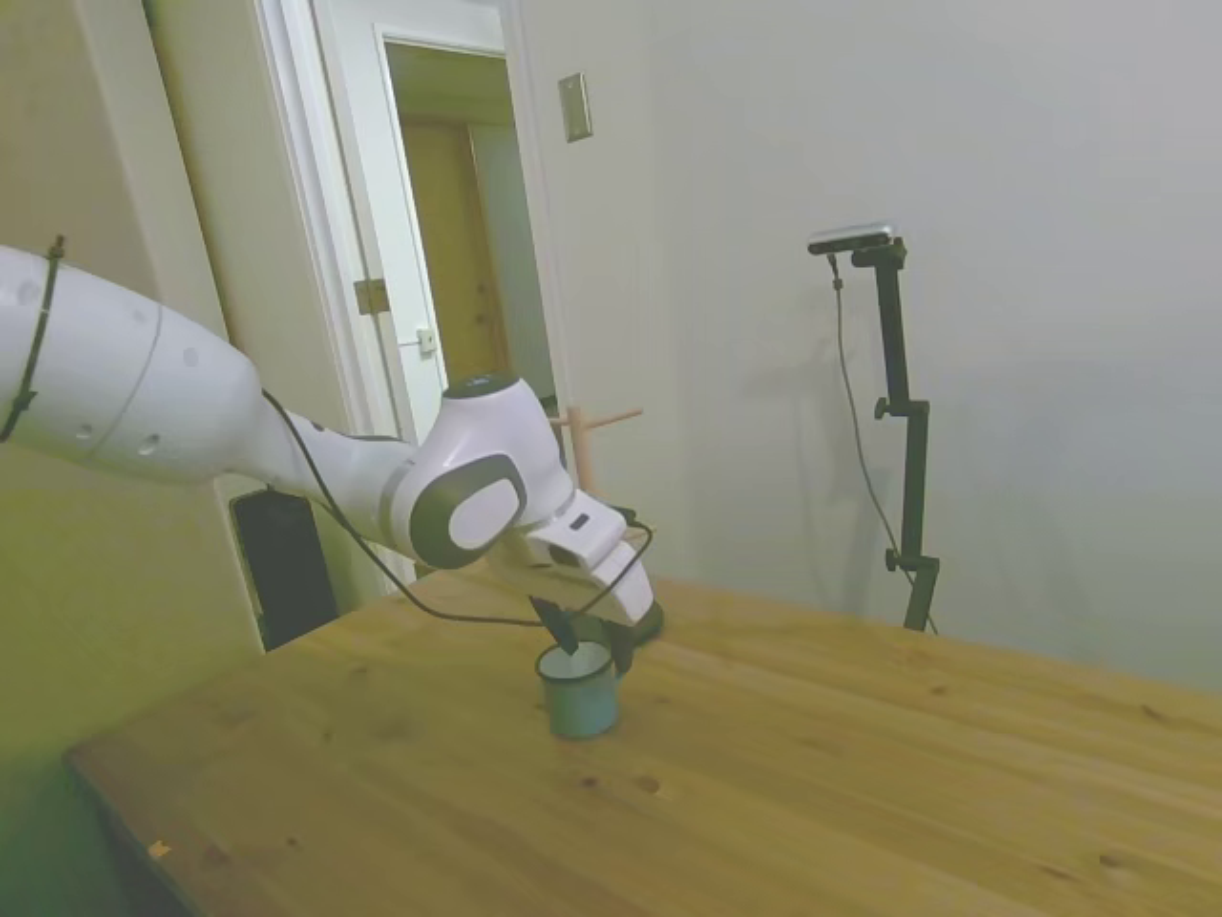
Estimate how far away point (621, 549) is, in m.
0.698
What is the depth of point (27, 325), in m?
0.392
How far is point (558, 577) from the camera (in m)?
0.742
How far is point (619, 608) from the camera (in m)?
0.703
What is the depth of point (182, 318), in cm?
46.7
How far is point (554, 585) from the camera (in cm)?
75.5
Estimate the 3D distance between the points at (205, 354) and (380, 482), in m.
0.202
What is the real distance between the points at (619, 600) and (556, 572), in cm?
8.3
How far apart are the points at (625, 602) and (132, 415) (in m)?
0.420
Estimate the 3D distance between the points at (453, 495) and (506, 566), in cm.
21.5
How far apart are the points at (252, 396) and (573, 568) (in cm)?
31.9
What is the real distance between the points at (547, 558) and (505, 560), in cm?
11.3
